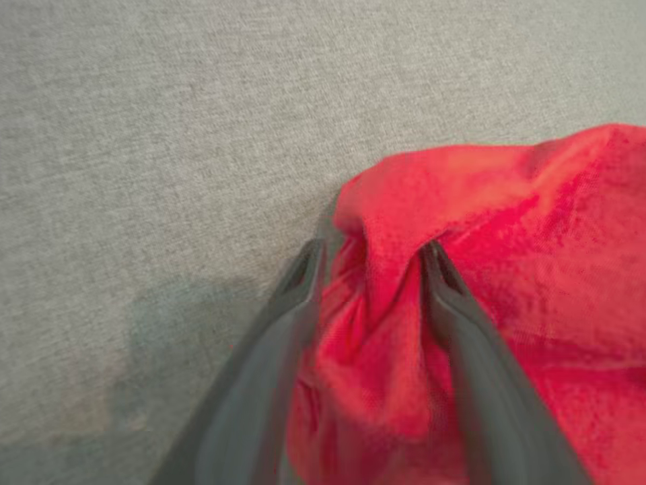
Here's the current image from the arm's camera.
What distance is point (127,128) from the camera at?
10.4 cm
How far apart, point to point, are point (127,128) and point (25,46)?
3.5 cm
Is the separation between point (219,318) and the camera under 20 cm? (yes/no)
Yes
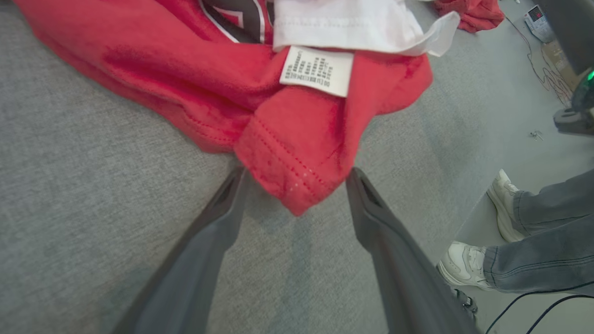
What distance is point (492,171) from the camera at?
26.4 cm
How far apart, point to point, are point (24,258) and point (72,195)?
2.4 cm
Is the separation between point (36,106) and the camera under 5 cm? (yes/no)
No
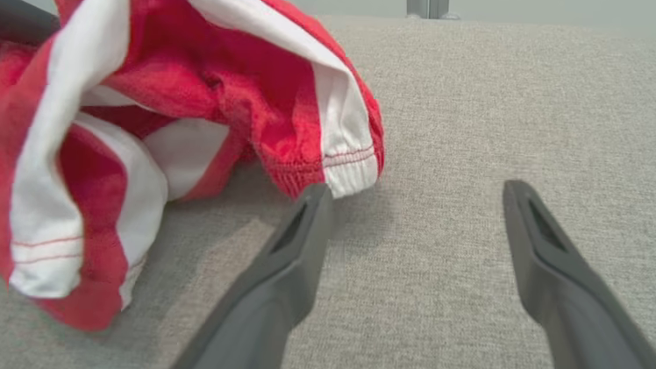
What distance is point (456,337) from the camera at?
16.0 cm
How far apart, point to point, are point (652,244) and point (586,337)?
15.0 cm
Is the separation between point (130,310) and the camera under 15 cm? (yes/no)
No
